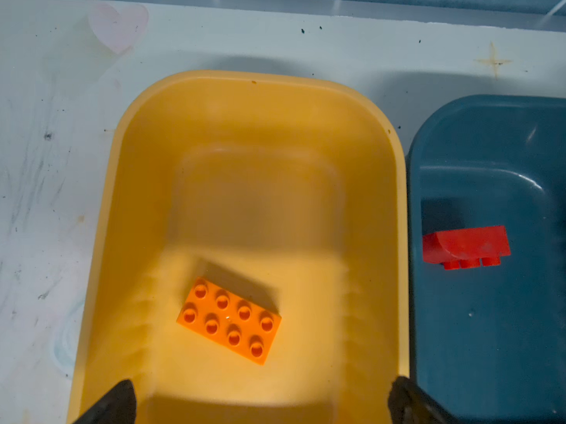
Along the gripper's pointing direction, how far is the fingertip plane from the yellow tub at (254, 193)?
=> about 138 mm
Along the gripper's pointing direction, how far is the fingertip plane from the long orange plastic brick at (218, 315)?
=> about 73 mm
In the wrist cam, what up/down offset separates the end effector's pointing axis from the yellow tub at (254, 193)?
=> up by 23 mm
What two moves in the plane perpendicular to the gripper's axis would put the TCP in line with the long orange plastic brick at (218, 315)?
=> left by 27 mm / down by 34 mm
